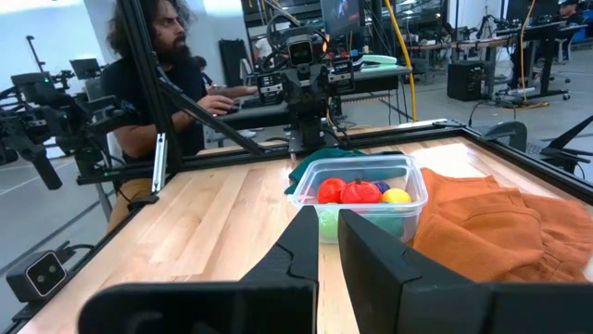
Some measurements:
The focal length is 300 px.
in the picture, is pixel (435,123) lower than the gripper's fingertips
No.
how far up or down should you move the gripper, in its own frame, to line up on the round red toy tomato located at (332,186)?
118 mm down.
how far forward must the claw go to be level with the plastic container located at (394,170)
375 mm.
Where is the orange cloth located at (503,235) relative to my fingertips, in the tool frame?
209 mm to the right; 119 mm down; 177 mm forward.
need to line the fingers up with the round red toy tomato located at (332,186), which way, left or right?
Right.
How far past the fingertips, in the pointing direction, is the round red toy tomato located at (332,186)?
304 mm.
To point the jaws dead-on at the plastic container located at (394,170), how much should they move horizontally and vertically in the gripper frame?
154 mm to the right; 121 mm down.
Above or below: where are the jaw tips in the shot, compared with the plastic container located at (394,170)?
Below.
